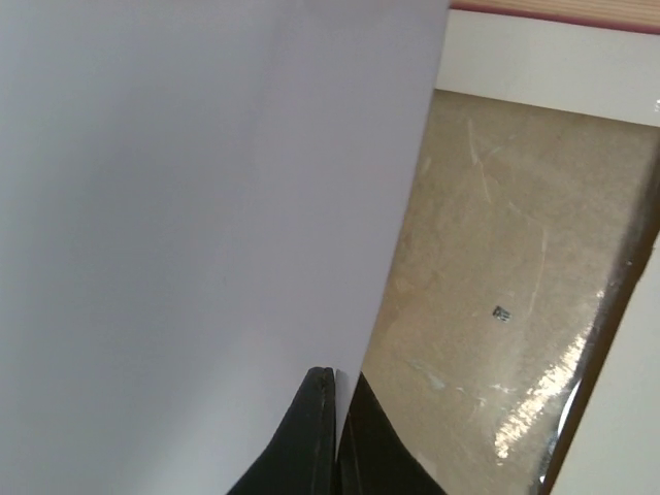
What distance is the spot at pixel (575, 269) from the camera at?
About 15.0 centimeters
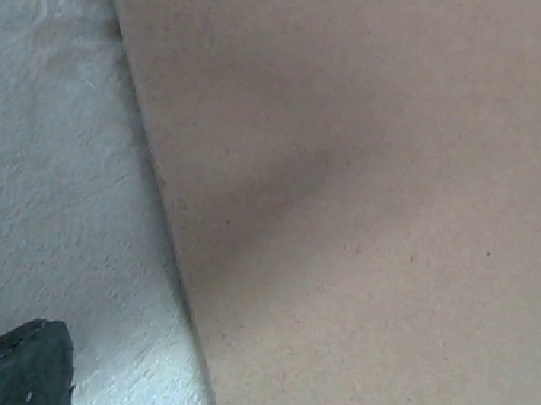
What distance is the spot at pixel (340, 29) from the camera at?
About 13.3 centimeters
